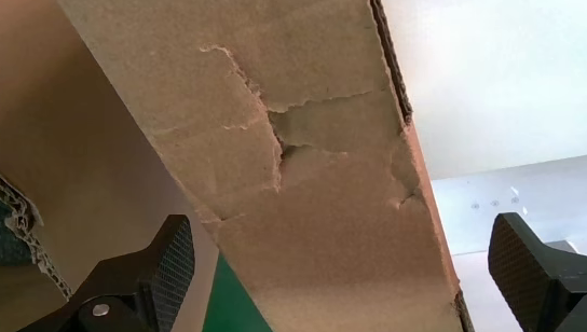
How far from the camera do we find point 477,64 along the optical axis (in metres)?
0.35

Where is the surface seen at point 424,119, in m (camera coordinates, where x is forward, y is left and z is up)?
(0.370, -0.103, 0.036)

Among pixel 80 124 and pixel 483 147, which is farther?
pixel 483 147

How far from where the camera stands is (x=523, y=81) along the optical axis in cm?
35.1

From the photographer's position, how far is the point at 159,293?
0.12 metres

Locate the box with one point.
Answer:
(322, 209)

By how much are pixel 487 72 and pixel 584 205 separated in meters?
0.79

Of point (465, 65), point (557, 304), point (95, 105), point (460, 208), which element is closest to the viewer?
point (557, 304)

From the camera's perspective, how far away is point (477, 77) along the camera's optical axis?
35.1cm

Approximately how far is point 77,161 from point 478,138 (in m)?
0.30

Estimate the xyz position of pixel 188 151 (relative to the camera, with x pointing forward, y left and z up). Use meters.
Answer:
(0.109, 0.024, 0.003)

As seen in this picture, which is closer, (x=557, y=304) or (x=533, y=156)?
(x=557, y=304)

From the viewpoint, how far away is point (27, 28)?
0.17 meters

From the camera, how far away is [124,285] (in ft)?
0.39

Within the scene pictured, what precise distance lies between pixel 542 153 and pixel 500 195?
24.75 inches

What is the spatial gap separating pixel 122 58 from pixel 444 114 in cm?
30.8

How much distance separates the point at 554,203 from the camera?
970mm

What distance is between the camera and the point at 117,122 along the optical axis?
0.23 metres
